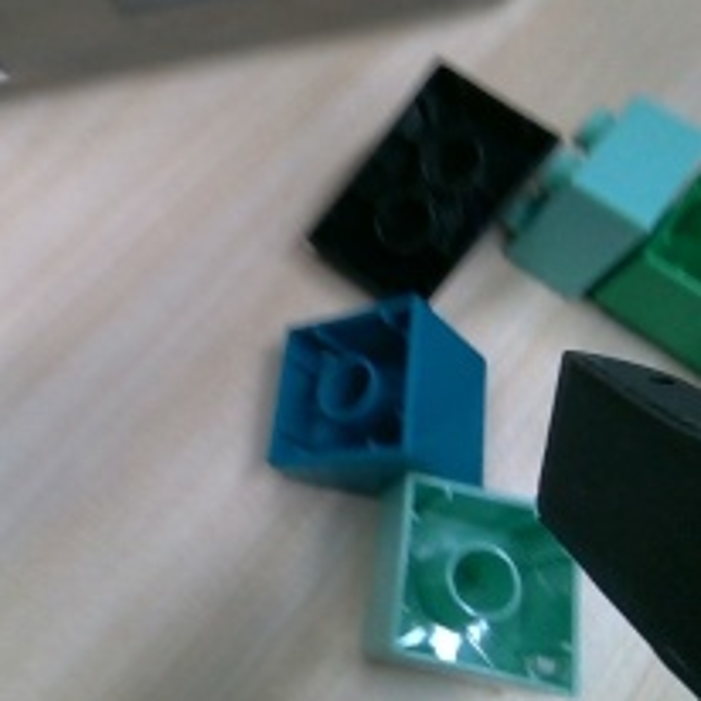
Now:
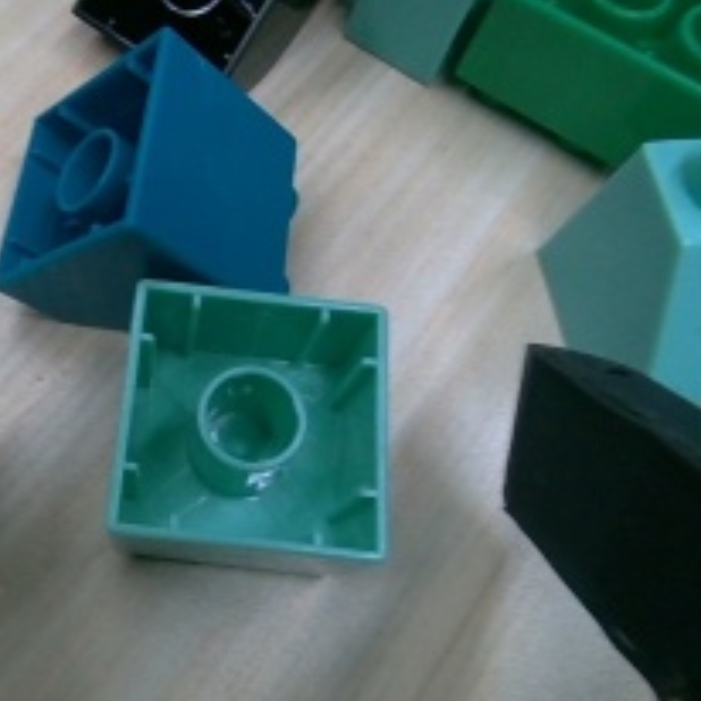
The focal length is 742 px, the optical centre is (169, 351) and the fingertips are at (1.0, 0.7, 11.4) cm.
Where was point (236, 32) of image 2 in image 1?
[439, 270]
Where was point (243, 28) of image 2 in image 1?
[443, 267]
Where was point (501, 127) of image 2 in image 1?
[627, 337]
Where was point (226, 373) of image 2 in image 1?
[464, 545]
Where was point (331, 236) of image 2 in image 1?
[502, 421]
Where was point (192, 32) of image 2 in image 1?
[404, 266]
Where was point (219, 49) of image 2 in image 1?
[425, 281]
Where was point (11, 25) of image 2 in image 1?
[249, 236]
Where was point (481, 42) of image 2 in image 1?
[619, 283]
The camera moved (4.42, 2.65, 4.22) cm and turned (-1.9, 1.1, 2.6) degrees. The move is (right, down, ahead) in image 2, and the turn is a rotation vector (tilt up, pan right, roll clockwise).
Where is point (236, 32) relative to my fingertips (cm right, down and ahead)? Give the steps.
In image 1: (439, 270)
Lens distortion: small
Without the rotation = (439, 270) rotated by (1.9, -1.1, -2.6) degrees = (420, 234)
Disparity in y = 234 - 32 = 202 px
Pixels from centre = 234 - 351 = -117 px
Depth = (focal length * move down - pixels from centre * move ahead) / disparity = (742 * 2.65 - (-117) * 4.22) / 202 = (1966.3 - (-493.74)) / 202 = 2460.04 / 202 = 12.2 cm
Right of the camera = (x - centre x) * depth / focal length = (236 - 169) * 12.2 / 742 = 1.1 cm
Down from the camera = (y - centre y) * depth / focal length = (32 - 351) * 12.2 / 742 = -5.2 cm
Offset = (right, down, depth) - fingertips = (1.1, -5.2, 12.2) - (1.0, 0.7, 11.4) = (0.1, -5.9, 0.8) cm
Between the fingers? no
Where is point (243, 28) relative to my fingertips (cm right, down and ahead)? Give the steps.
In image 1: (443, 267)
Lens distortion: small
Without the rotation = (443, 267) rotated by (1.9, -1.1, -2.6) degrees = (424, 231)
Disparity in y = 231 - 28 = 203 px
Pixels from centre = 231 - 351 = -120 px
Depth = (focal length * move down - pixels from centre * move ahead) / disparity = (742 * 2.65 - (-120) * 4.22) / 203 = (1966.3 - (-506.4)) / 203 = 2472.7 / 203 = 12.2 cm
Right of the camera = (x - centre x) * depth / focal length = (243 - 169) * 12.2 / 742 = 1.2 cm
Down from the camera = (y - centre y) * depth / focal length = (28 - 351) * 12.2 / 742 = -5.3 cm
Offset = (right, down, depth) - fingertips = (1.2, -5.3, 12.2) - (1.0, 0.7, 11.4) = (0.2, -6.0, 0.8) cm
Between the fingers? no
